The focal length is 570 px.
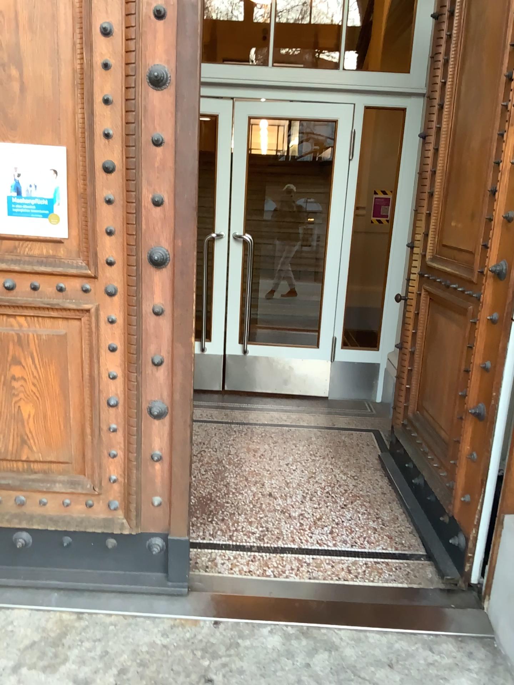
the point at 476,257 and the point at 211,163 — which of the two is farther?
the point at 211,163

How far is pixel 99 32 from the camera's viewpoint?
179 cm

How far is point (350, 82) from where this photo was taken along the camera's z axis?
3965mm

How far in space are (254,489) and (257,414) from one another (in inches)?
41.7

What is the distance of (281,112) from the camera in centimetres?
404

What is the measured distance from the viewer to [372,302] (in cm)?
437

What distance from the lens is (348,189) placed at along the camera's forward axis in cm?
414

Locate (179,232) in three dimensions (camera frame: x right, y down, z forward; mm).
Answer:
(-256, -342, 1909)

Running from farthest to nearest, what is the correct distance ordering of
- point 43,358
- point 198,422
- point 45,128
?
1. point 198,422
2. point 43,358
3. point 45,128

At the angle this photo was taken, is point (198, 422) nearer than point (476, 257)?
No

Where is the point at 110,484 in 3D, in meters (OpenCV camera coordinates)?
(-0.56, 0.58, 2.20)

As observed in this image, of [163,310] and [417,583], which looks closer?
[163,310]

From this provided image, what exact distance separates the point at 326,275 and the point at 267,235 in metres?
0.53

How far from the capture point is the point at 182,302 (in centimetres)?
198

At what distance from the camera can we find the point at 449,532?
8.31 ft

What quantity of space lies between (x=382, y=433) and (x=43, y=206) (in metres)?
2.62

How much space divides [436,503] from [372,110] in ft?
9.19

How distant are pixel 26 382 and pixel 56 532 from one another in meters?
0.63

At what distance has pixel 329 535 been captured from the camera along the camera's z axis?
8.91ft

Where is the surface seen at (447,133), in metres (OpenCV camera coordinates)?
(0.92, -0.96, 2.73)

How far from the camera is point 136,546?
7.43 feet

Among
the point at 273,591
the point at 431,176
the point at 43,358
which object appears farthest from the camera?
the point at 431,176

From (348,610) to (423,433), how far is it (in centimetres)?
104
